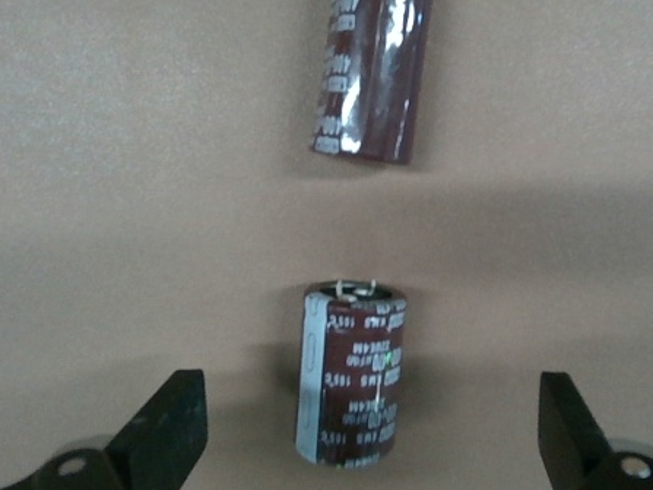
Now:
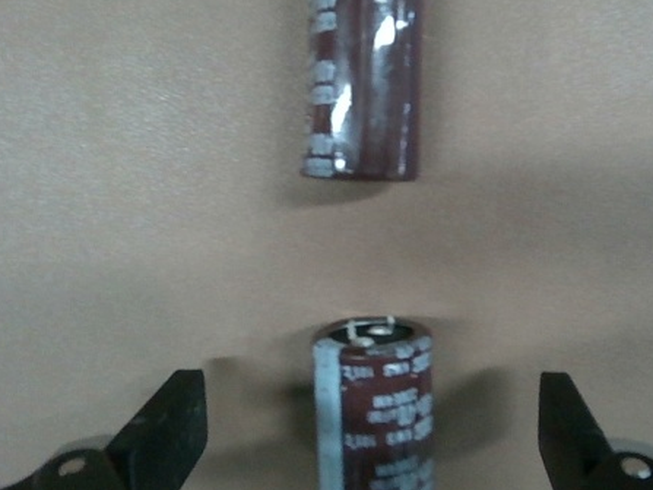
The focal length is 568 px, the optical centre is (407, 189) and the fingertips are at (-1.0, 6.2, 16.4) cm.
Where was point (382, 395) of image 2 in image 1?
[360, 342]
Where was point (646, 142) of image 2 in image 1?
[609, 155]
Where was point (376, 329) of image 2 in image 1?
[360, 291]
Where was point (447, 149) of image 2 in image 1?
[437, 143]
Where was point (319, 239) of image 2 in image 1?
[317, 209]
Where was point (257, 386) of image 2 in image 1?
[251, 332]
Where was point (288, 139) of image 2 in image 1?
[300, 118]
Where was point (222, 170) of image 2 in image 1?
[240, 139]
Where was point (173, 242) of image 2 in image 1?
[189, 197]
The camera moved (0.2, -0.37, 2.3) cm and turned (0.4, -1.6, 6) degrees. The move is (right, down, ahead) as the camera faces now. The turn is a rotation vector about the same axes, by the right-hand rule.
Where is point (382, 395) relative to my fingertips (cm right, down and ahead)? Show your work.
Same point in image 1: (360, 342)
Lens distortion: small
With the camera's turn undone = (360, 342) rotated by (-0.4, 1.6, -6) degrees = (392, 349)
Parallax in y = 349 - 395 = -46 px
Pixels from centre = 349 - 189 = 160 px
Depth = (focal length · move down - pixels from centre · move ahead) / parallax = (568 · (-0.37) - 160 · 2.3) / (-46) = (-210.16 - 368) / (-46) = -578.16 / (-46) = 12.6 cm
Right of the camera = (x - centre x) · depth / focal length = (382 - 407) · 12.6 / 568 = -0.6 cm
Down from the camera = (y - centre y) · depth / focal length = (395 - 189) · 12.6 / 568 = 4.6 cm
From the fingertips = (right, down, depth) - fingertips = (-0.6, 4.6, 12.6) - (-1.0, 6.2, 16.4) = (0.4, -1.6, -3.8) cm
If I closed now, would that point be between the fingertips? no
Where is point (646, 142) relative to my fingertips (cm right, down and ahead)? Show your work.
Same point in image 1: (609, 155)
Lens distortion: small
With the camera's turn undone = (609, 155) rotated by (-0.4, 1.6, -6) degrees = (622, 137)
Parallax in x = 622 - 646 = -24 px
Pixels from centre = 622 - 407 = 215 px
Depth = (focal length · move right - pixels from centre · move ahead) / parallax = (568 · 0.2 - 215 · 2.3) / (-24) = (113.6 - 494.5) / (-24) = -380.9 / (-24) = 15.9 cm
Right of the camera = (x - centre x) · depth / focal length = (646 - 407) · 15.9 / 568 = 6.7 cm
Down from the camera = (y - centre y) · depth / focal length = (142 - 189) · 15.9 / 568 = -1.3 cm
From the fingertips = (right, down, depth) - fingertips = (6.7, -1.3, 15.9) - (-1.0, 6.2, 16.4) = (7.7, -7.5, -0.5) cm
If I closed now, would that point be between the fingertips? no
